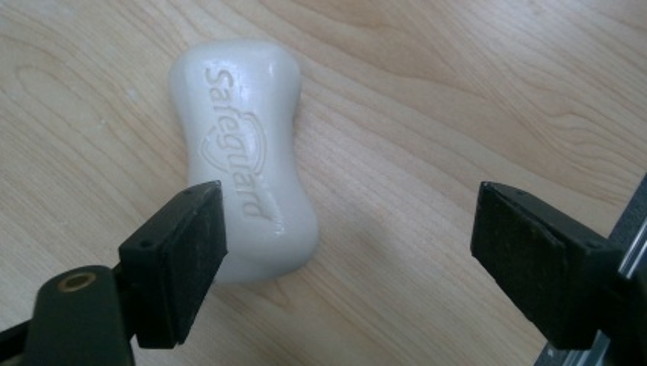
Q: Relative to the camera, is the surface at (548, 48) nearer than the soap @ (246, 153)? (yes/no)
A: no
